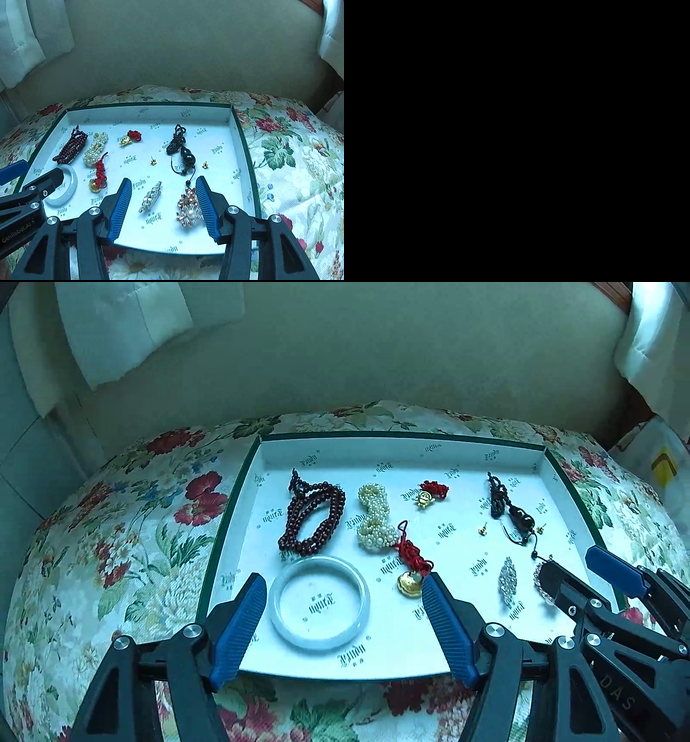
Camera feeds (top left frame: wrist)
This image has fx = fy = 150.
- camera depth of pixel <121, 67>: 39.4 cm.
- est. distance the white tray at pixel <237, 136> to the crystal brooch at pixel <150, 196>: 14.4 cm.
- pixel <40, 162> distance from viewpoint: 19.4 cm.
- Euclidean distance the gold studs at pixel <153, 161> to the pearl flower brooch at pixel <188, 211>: 8.6 cm.
